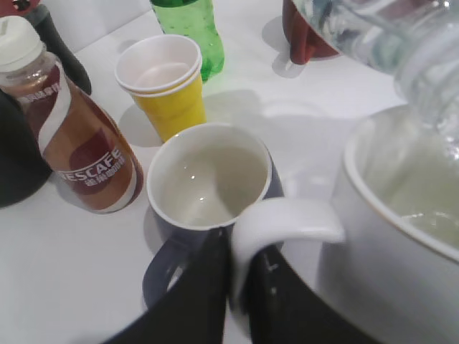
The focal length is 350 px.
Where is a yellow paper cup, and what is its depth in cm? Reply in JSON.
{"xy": [158, 69], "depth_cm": 31.8}
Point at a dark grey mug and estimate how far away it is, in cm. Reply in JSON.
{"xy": [212, 170], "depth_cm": 25.9}
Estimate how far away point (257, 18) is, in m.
0.45
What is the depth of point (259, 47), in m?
0.41
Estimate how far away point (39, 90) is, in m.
0.21
